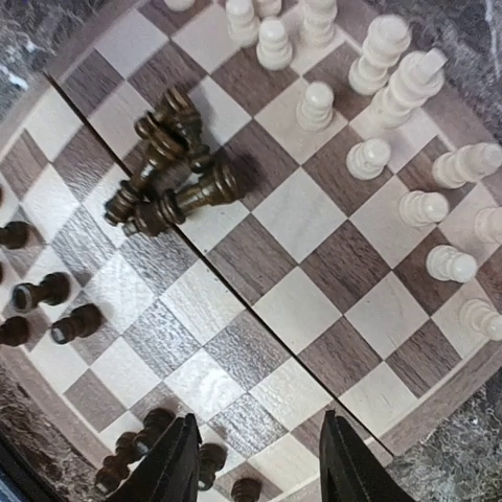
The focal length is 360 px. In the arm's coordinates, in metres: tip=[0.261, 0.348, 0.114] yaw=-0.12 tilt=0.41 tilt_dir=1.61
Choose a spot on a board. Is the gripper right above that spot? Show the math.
Board: at (290, 305)
Going straight down, the gripper lands at: (269, 359)
Gap right in the image ≈ 0.009 m
Gap up in the image ≈ 0.025 m
Image right, in the arm's axes = (cos(yaw), sin(yaw)) = (cos(-0.12), sin(-0.12)) = (0.993, -0.120)
Image up, in the arm's axes = (-sin(yaw), cos(yaw)) = (0.120, 0.993)
Move = gap right · image right + gap up · image up = 0.009 · (0.993, -0.120) + 0.025 · (0.120, 0.993) = (0.012, 0.024) m
New position = tip + move = (0.261, 0.348) + (0.012, 0.024) = (0.273, 0.372) m
Length of the move = √(0.012² + 0.024²) = 0.027 m
Lined up (within 0.02 m)? 0.027 ≥ 0.02, so no
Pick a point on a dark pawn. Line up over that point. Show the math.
Dark pawn: at (85, 319)
Going straight down, the gripper lands at: (269, 359)
Gap right in the image ≈ -0.089 m
Gap up in the image ≈ 0.018 m
Image right, in the arm's axes = (cos(yaw), sin(yaw)) = (cos(-0.12), sin(-0.12)) = (0.993, -0.120)
Image up, in the arm's axes = (-sin(yaw), cos(yaw)) = (0.120, 0.993)
Move = gap right · image right + gap up · image up = -0.089 · (0.993, -0.120) + 0.018 · (0.120, 0.993) = (-0.086, 0.029) m
New position = tip + move = (0.261, 0.348) + (-0.086, 0.029) = (0.175, 0.377) m
Length of the move = √((-0.086)² + 0.029²) = 0.091 m
Lined up to begin with (within 0.02 m)? 0.091 ≥ 0.02, so no
